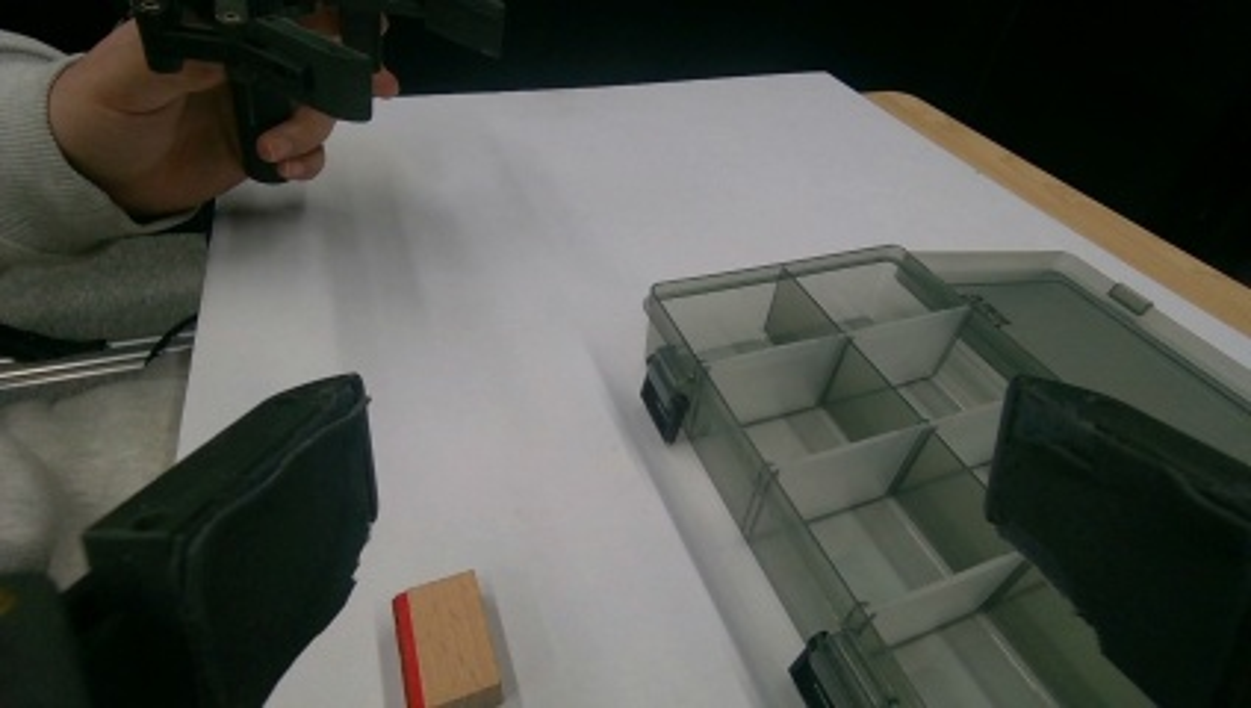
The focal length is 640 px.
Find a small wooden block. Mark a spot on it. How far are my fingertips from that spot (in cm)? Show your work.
Where the fingertips would meet: pixel (675, 391), depth ≈ 11.2 cm
Small wooden block: pixel (449, 668), depth ≈ 17.3 cm
Forward = object depth - fingertip depth = 17.3 - 11.2 = 6.1 cm
Right of the fingertips ≈ -5.6 cm
Down from the fingertips ≈ 7.9 cm
Straight-line distance = sqrt(forward^2 + right^2 + down^2) = sqrt(6.1^2 + (-5.6)^2 + 7.9^2) = 11.4 cm
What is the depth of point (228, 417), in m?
0.249
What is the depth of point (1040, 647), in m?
0.190
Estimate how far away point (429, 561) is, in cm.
21.2
